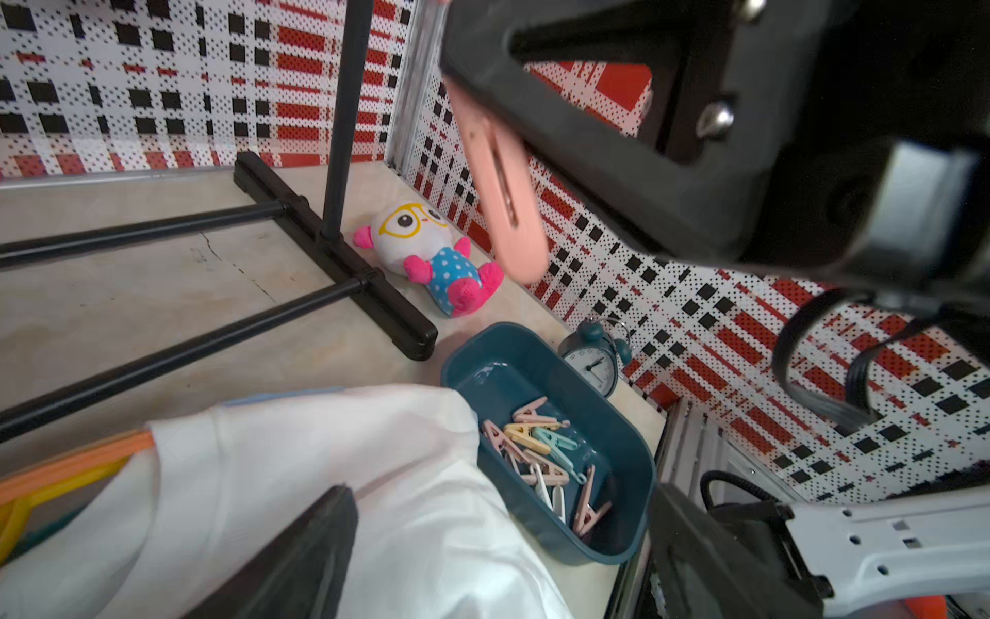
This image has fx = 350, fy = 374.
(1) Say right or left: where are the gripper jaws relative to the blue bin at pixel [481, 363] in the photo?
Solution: Right.
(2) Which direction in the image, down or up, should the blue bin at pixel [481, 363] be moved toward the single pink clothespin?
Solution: Up.
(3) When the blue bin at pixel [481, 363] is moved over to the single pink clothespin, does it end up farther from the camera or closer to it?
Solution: Closer.
